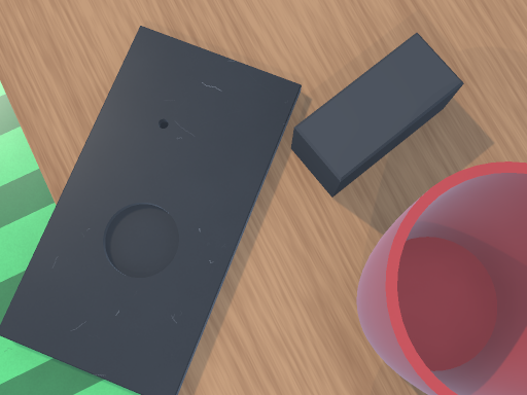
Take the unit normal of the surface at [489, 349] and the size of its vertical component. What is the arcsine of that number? approximately 8 degrees
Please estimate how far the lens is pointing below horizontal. approximately 78 degrees
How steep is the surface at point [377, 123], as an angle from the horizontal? approximately 0 degrees
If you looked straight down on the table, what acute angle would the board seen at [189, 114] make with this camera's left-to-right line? approximately 68 degrees
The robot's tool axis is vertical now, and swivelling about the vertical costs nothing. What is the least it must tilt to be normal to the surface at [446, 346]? approximately 0 degrees
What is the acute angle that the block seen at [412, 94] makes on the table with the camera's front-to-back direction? approximately 52 degrees
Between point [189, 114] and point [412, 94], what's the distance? approximately 3.6 inches
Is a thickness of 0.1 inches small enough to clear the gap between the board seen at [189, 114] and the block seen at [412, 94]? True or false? true
